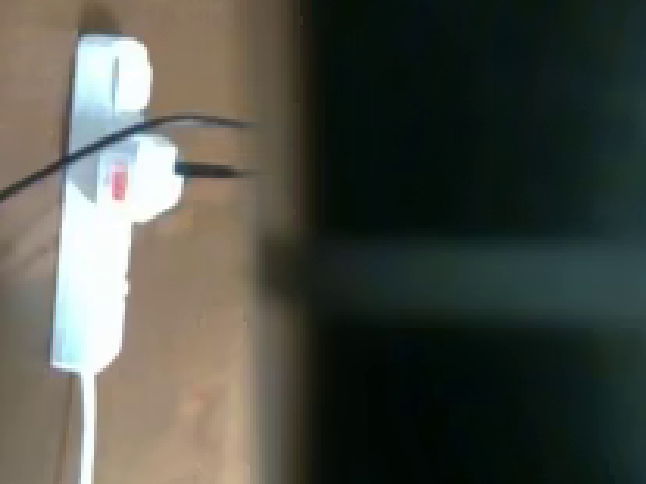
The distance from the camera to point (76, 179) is 0.614 metres.
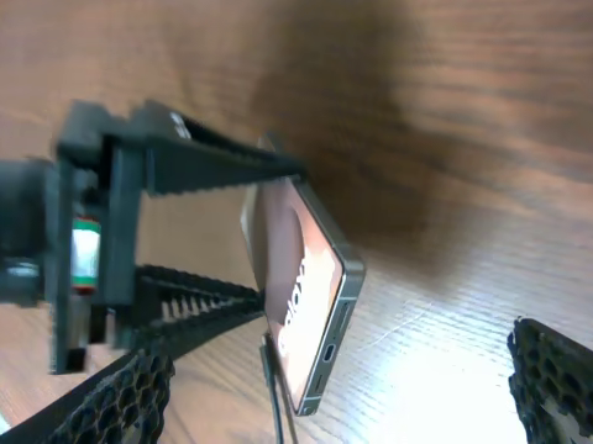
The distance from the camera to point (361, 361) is 0.249 metres.
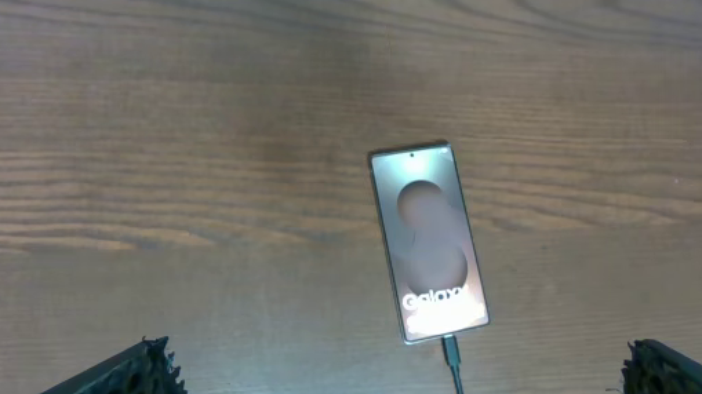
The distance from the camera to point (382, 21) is 0.429 metres.
